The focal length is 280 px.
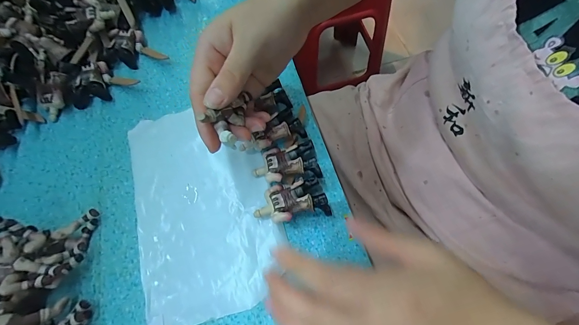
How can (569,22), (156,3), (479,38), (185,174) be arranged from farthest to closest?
1. (156,3)
2. (185,174)
3. (479,38)
4. (569,22)

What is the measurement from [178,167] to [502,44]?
10.77 inches

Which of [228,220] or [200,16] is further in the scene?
[200,16]

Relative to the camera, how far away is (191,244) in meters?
0.23

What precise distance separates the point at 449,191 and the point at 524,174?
10.6 cm

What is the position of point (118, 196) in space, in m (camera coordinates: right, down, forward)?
(-0.156, 0.031, 0.258)

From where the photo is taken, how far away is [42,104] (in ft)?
0.95

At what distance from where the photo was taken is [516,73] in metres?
0.19

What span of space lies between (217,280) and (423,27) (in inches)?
54.39

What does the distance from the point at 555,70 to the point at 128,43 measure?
375 mm

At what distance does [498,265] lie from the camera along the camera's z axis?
0.30 m

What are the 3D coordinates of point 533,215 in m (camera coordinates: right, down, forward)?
(0.209, 0.045, 0.243)

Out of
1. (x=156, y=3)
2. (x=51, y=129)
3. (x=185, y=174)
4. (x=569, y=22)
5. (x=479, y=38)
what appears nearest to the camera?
(x=569, y=22)

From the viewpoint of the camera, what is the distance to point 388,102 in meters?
0.42

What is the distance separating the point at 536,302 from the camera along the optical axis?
0.965 ft

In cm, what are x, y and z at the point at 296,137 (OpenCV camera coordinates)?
(0.7, -2.4, 27.1)

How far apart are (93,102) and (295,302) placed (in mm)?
287

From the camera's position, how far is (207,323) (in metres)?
0.21

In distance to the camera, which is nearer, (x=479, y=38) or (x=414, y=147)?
(x=479, y=38)

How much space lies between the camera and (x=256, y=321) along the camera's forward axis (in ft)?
0.69

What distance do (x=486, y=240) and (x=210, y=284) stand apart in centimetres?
28.1

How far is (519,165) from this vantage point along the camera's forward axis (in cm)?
21.0

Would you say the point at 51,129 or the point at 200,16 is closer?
the point at 51,129
